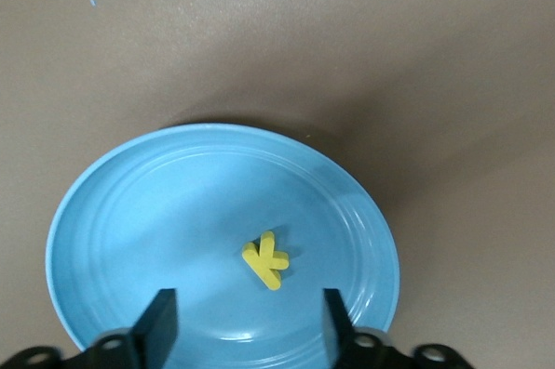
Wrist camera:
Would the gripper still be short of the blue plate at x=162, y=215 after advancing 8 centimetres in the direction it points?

nope

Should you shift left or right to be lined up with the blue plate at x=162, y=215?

left

